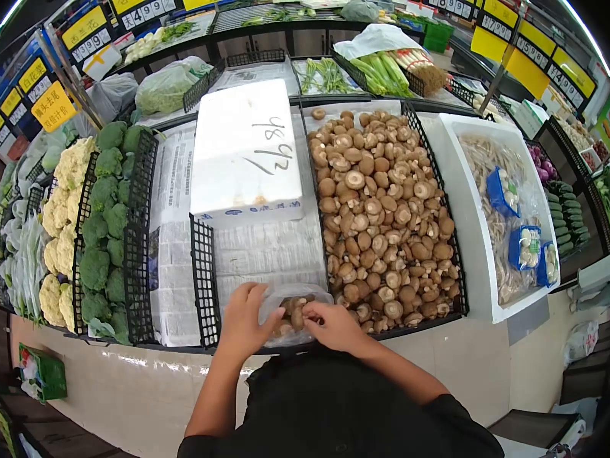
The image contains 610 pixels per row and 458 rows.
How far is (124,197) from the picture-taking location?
1.941ft

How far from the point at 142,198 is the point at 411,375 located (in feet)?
2.939

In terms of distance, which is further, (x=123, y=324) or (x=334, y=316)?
(x=123, y=324)

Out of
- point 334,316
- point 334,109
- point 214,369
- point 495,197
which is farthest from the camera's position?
point 334,109

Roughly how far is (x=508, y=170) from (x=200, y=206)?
0.937 metres

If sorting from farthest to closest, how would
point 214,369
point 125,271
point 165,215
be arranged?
point 165,215
point 125,271
point 214,369

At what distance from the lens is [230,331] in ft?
1.142

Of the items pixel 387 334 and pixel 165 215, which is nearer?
pixel 387 334

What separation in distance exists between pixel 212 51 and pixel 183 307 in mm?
2900

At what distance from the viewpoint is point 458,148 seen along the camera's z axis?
20.61 inches

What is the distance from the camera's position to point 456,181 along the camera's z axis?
54.8 centimetres

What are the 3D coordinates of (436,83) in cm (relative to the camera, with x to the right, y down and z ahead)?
(65.7, -71.0, 85.5)

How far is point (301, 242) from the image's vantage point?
67.1cm

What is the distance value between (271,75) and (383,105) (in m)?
0.726

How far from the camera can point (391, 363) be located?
0.354 metres

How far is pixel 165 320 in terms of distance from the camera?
538 millimetres

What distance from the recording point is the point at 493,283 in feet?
1.425

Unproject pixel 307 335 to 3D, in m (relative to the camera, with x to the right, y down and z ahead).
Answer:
(0.007, 0.225, 0.461)

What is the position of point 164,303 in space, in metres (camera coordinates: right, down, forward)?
(-0.397, 0.210, 0.556)

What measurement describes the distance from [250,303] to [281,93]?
1.840 feet

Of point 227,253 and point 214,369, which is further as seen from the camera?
point 227,253

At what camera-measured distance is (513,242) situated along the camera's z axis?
1.600ft

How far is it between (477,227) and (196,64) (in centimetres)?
145.1
